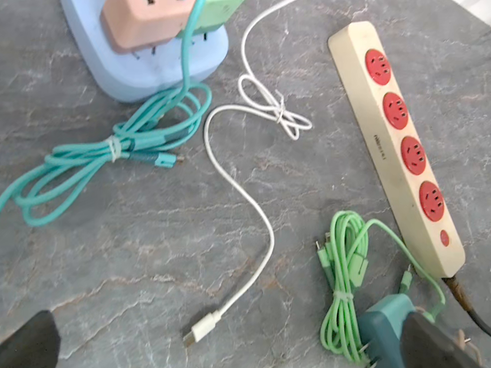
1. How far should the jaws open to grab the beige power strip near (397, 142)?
Around 5.1 cm.
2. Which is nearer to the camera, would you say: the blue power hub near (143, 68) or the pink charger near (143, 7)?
The pink charger.
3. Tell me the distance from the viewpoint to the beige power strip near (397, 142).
Around 32.3 cm.
